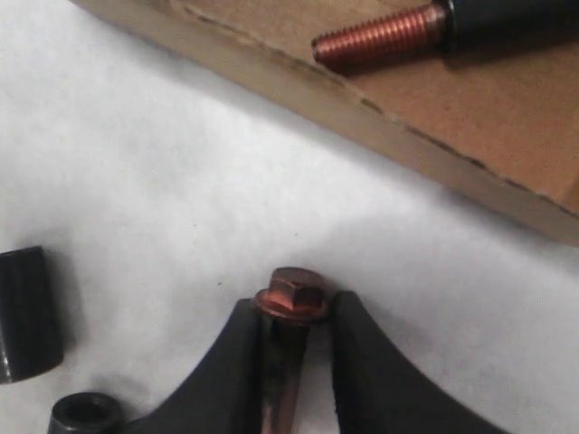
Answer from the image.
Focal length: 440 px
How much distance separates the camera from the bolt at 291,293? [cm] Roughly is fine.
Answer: 10 cm
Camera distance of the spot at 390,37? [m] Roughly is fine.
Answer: 0.10 m
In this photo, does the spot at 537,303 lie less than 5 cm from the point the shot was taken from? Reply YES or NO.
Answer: NO
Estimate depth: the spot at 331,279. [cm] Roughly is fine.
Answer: 12 cm
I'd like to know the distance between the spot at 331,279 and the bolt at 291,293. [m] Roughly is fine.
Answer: 0.02 m
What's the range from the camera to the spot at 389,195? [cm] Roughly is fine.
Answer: 12 cm
